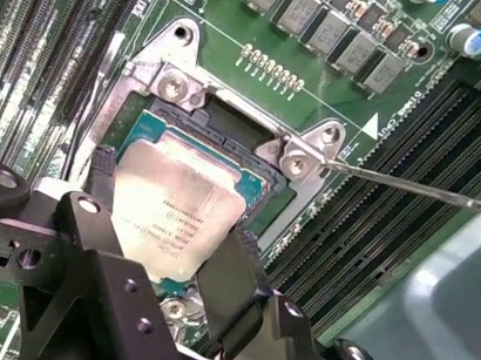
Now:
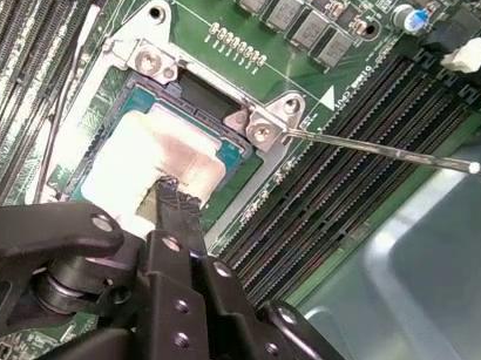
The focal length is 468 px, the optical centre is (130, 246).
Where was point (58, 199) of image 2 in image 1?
hidden
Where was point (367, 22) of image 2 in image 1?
[419, 44]
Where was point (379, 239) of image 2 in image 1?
[421, 276]
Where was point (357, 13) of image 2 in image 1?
[408, 34]
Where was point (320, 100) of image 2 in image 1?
[362, 128]
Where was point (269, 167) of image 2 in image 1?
[303, 199]
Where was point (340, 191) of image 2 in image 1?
[380, 226]
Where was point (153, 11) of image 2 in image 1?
[178, 31]
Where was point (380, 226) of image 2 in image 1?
[422, 263]
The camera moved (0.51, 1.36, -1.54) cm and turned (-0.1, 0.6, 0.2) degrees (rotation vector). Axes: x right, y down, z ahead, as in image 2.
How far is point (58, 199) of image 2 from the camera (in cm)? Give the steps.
In image 1: hidden, so can't triangulate
Depth by eye ≈ 18.2 cm
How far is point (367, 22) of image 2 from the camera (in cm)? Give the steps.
In image 1: (419, 44)
Lens distortion: too large to triangulate
Depth by eye ≈ 14.8 cm
